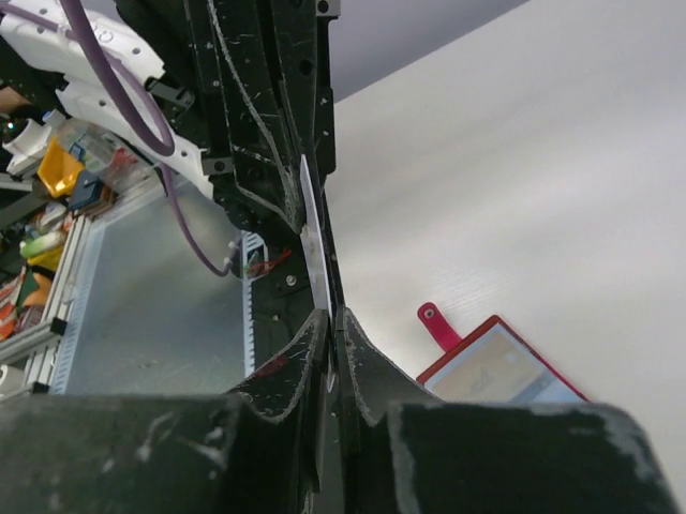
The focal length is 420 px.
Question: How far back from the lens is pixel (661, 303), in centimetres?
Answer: about 35.7 cm

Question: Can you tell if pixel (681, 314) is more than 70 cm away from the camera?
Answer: nope

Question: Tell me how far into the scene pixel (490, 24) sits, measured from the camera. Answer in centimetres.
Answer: about 65.3 cm

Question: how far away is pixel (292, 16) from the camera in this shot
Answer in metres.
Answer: about 0.198 m

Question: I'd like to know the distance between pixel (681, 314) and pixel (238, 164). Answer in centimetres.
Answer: about 37.3 cm

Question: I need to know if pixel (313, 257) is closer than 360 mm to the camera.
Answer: yep

